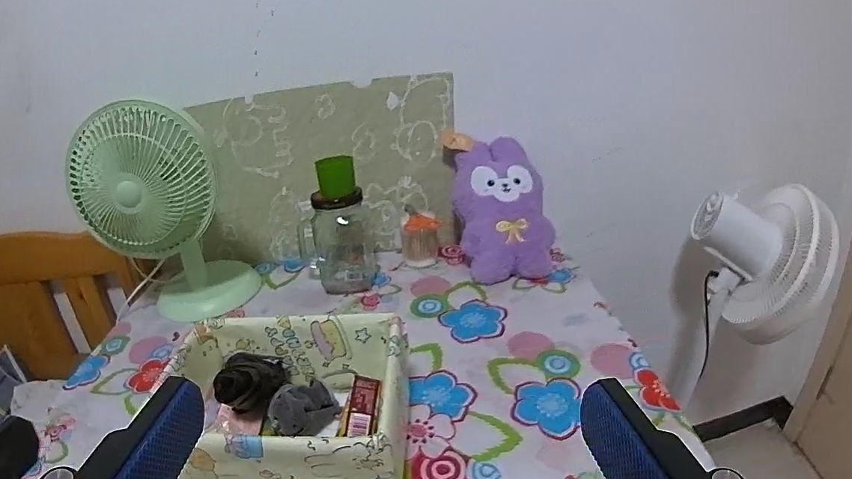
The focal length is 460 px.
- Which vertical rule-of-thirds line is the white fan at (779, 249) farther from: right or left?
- left
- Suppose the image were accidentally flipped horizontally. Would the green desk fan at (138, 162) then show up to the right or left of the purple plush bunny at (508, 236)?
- right
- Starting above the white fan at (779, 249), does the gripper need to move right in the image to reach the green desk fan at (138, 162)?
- no
